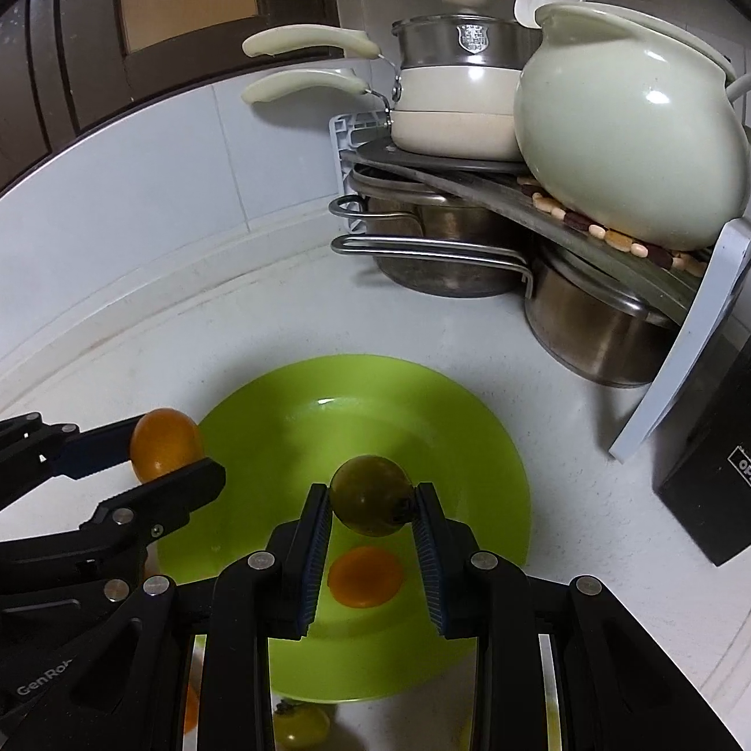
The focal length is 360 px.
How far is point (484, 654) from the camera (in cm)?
5.3
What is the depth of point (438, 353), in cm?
28.3
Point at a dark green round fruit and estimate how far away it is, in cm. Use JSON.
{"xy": [371, 491], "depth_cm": 10.8}
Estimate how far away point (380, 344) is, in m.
0.296
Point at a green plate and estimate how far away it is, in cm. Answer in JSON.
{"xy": [287, 428], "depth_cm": 23.8}
